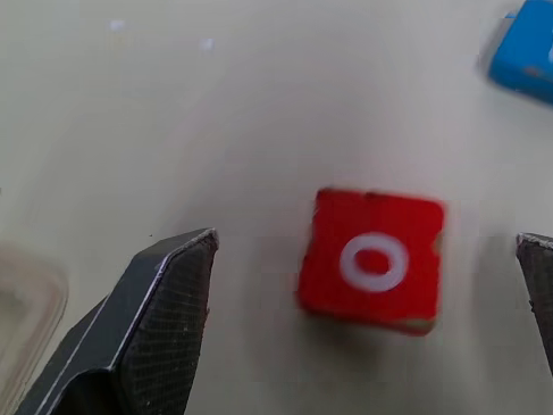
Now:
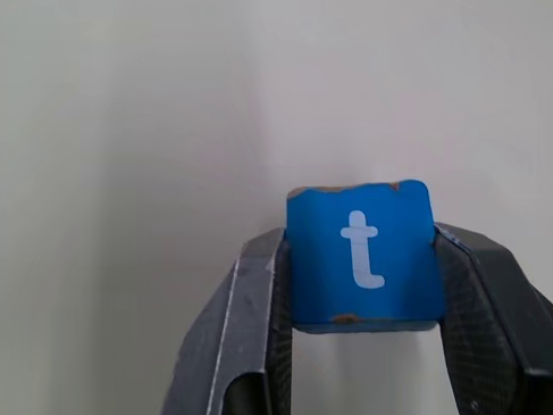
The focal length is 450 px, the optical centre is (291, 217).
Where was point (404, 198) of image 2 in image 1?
moved
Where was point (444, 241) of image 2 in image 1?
on the gripper
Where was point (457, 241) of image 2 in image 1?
on the gripper
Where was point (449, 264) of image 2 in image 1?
on the gripper
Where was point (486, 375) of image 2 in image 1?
on the gripper
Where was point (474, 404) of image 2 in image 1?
on the gripper
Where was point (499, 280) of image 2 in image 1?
on the gripper
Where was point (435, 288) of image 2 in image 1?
on the gripper
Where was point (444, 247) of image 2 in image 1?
on the gripper
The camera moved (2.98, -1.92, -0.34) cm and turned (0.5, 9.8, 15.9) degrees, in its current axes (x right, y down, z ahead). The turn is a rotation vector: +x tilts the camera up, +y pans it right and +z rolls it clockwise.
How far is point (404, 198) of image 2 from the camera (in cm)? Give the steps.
In image 1: it moved, so can't triangulate
Depth by eye ≈ 10.0 cm
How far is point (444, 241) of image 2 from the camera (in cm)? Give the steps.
In image 1: it moves with the camera, so can't triangulate
Depth by eye ≈ 8.8 cm
